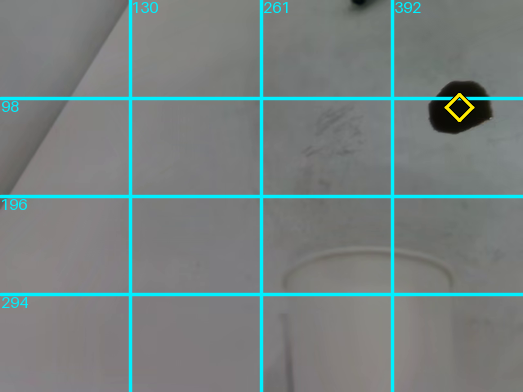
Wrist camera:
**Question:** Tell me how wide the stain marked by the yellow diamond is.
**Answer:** A gripper closing on the stain marked by the yellow diamond needs an opening of about 38 millimetres.

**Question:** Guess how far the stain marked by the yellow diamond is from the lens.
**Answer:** The stain marked by the yellow diamond has a depth from the camera of 318 millimetres.

